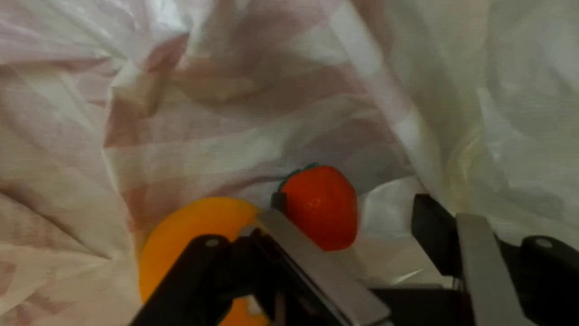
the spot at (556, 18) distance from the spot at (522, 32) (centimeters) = 2.1
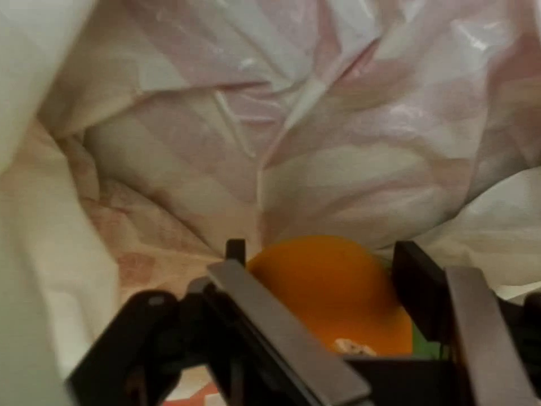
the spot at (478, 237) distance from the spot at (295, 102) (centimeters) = 11.9
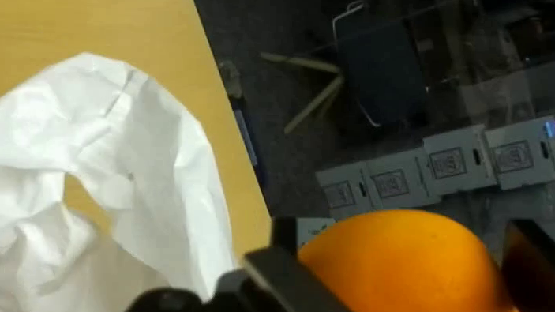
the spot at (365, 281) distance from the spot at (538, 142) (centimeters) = 260.3
